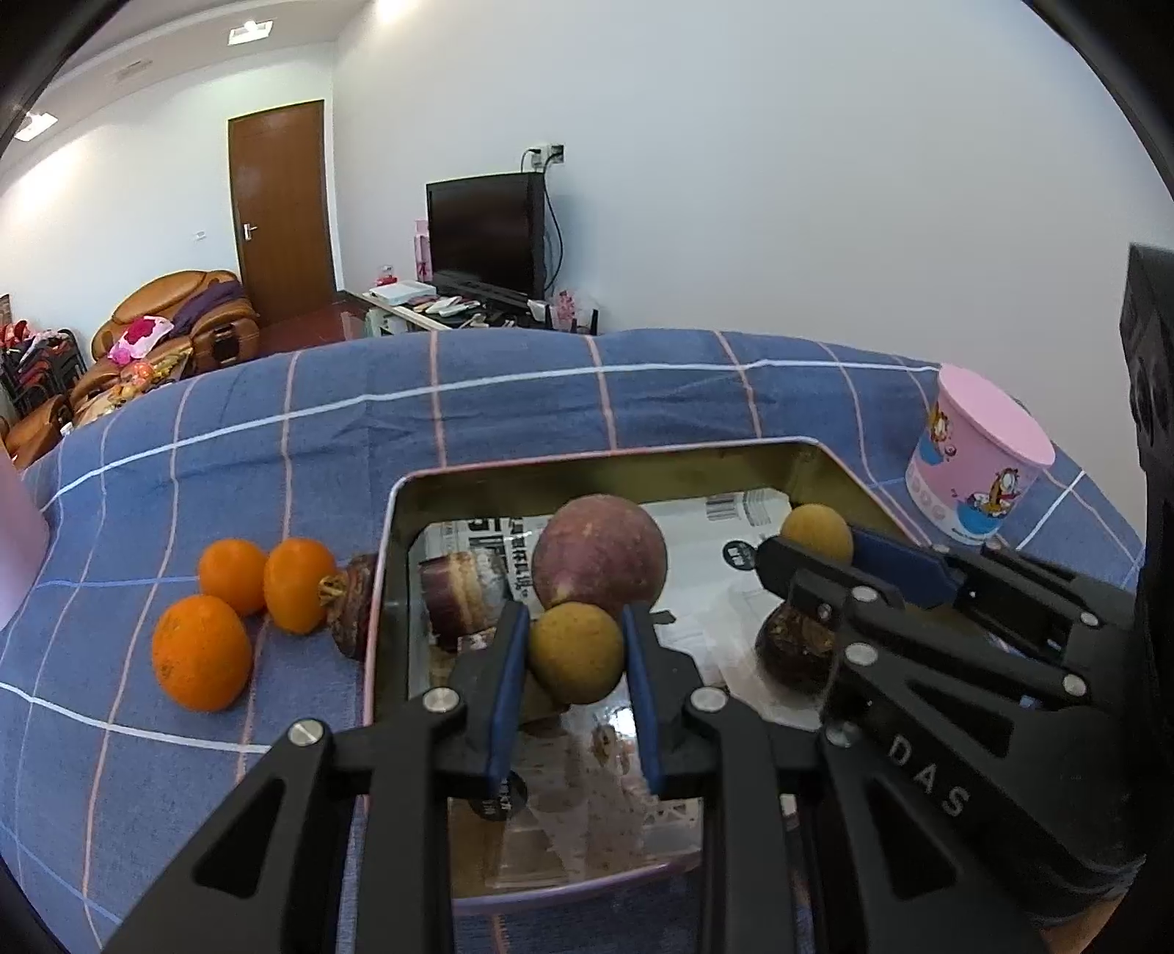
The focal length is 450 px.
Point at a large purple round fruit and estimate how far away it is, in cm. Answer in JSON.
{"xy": [601, 551], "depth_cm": 14.1}
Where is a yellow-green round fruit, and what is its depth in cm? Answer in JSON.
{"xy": [577, 643], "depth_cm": 10.3}
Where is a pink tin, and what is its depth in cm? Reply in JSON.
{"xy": [960, 488], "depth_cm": 20.0}
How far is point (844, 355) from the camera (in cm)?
27.3
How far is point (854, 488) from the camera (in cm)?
17.7
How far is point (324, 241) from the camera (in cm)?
304.0
